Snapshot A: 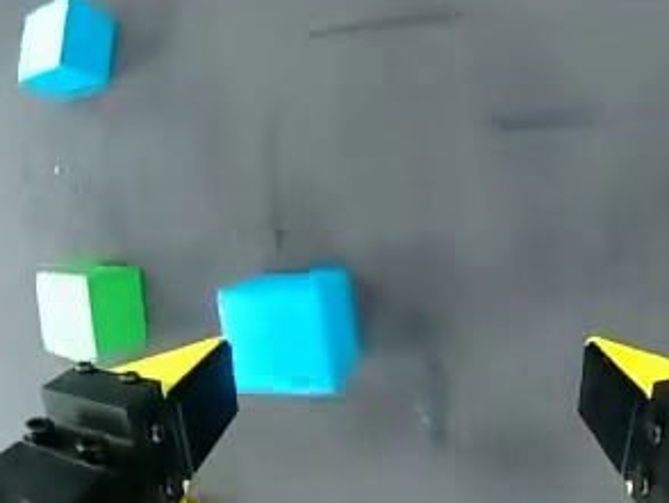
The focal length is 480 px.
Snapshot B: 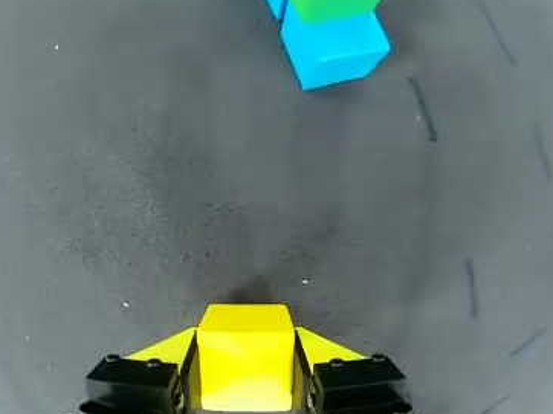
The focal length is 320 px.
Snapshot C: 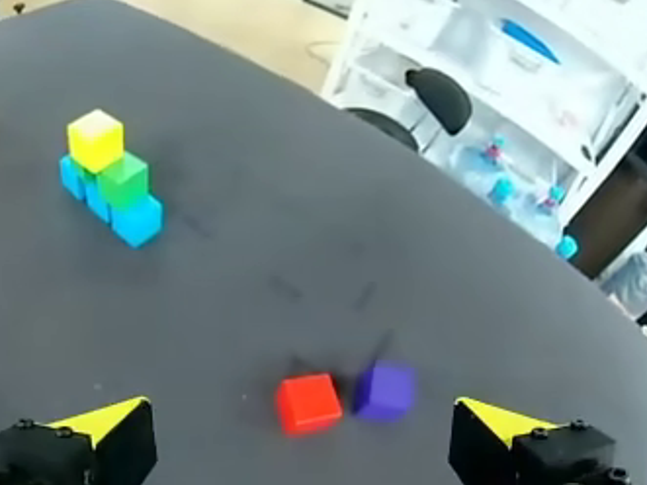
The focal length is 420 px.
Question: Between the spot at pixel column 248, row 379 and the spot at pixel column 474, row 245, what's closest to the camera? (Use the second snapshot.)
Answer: The spot at pixel column 248, row 379 is in front.

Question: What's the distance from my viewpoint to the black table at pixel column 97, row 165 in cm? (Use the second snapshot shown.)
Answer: Around 12.1 cm.

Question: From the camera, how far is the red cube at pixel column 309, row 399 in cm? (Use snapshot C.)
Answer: 23.8 cm.

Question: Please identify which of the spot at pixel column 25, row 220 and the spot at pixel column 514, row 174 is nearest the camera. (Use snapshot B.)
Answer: That's the spot at pixel column 25, row 220.

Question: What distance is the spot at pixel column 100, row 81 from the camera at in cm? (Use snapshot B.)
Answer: The depth is 12.2 cm.

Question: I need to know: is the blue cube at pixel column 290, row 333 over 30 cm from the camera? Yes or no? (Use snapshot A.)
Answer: No

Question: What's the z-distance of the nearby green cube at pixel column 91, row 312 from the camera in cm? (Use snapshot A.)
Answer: About 14.8 cm from the camera.

